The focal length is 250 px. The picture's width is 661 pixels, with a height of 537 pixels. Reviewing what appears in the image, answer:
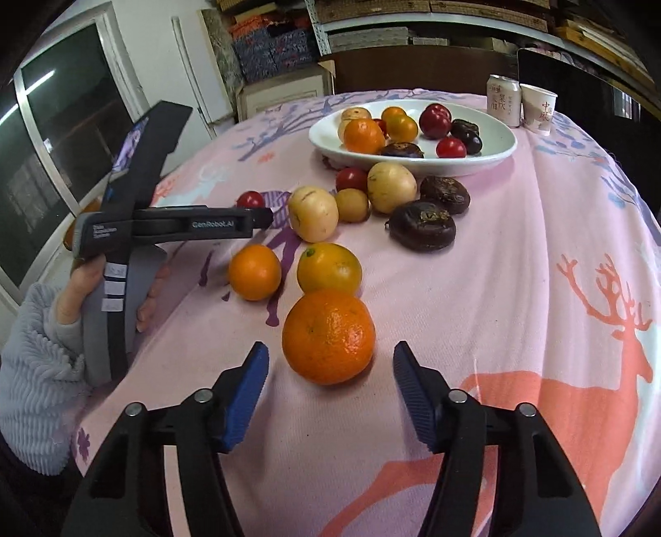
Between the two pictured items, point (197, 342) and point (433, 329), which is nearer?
point (433, 329)

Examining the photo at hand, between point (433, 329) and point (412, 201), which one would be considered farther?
point (412, 201)

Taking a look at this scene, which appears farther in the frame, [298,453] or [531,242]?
[531,242]

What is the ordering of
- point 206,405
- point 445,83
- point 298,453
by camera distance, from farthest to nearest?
point 445,83 → point 298,453 → point 206,405

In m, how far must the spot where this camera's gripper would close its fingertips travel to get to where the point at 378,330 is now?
0.028

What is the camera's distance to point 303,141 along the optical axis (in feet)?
1.148

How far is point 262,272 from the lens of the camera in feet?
0.508

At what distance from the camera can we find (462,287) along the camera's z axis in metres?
0.143

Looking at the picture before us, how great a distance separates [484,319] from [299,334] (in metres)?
0.102

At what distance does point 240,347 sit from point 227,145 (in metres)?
0.470

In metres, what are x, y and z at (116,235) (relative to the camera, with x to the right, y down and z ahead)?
(-0.130, -0.028, 0.110)

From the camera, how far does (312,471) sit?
0.094 m

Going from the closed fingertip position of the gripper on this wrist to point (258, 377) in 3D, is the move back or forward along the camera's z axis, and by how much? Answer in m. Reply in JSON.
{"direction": "back", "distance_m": 0.029}

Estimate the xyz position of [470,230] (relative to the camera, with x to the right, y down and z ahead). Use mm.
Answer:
(106, -39, 171)

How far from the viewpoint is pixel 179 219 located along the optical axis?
0.452 ft

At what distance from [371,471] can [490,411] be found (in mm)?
59

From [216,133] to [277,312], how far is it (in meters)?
1.572

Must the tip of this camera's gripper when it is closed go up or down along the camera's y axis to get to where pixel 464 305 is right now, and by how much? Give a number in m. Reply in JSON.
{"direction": "up", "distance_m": 0.023}

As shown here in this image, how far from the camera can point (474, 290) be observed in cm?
13.9

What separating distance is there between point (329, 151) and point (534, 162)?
25.6 centimetres

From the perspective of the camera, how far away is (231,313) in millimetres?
170

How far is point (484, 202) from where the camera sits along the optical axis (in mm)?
187

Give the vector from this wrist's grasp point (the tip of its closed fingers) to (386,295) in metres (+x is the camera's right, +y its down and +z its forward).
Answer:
(0.032, -0.028, 0.024)

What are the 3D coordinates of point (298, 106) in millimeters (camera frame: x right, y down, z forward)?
(-84, -445, 530)

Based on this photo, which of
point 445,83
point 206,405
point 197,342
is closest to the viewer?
point 206,405

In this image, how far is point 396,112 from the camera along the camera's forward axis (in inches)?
10.84

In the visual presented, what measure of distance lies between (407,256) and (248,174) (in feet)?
0.861
